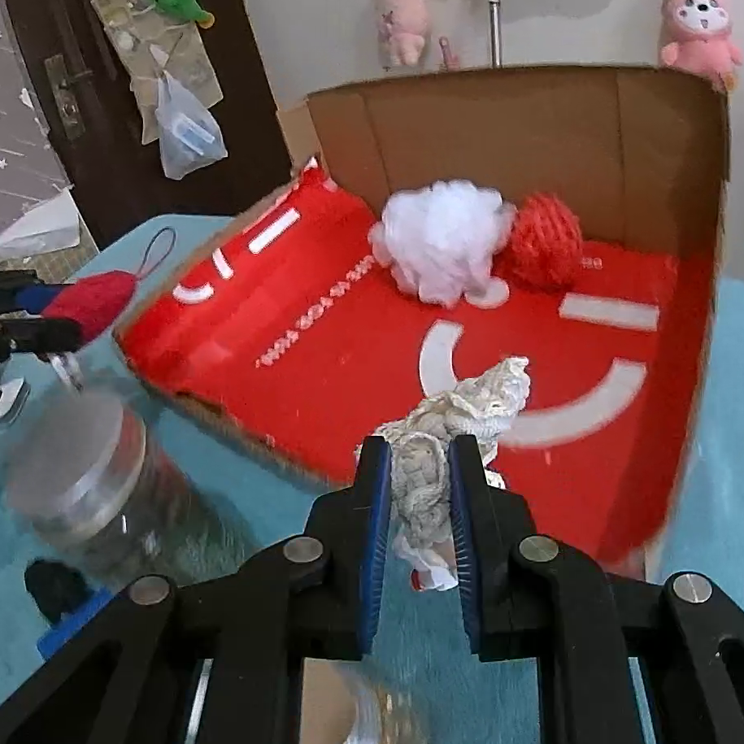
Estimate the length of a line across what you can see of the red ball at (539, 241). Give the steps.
Actual span: about 4.8 cm
Edge pixels: (509, 239), (582, 245)
Span in the image = sqrt((582 - 509)^2 + (245 - 239)^2) = 73 px
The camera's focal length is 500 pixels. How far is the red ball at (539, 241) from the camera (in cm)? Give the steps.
Distance from the camera = focal length * actual span / span in the image = 500 * 4.8 / 73 = 32.9 cm
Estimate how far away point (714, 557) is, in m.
0.173
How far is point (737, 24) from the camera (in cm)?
78.2
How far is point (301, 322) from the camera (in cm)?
37.6
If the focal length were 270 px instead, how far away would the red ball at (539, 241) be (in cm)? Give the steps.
Distance from the camera = focal length * actual span / span in the image = 270 * 4.8 / 73 = 17.8 cm
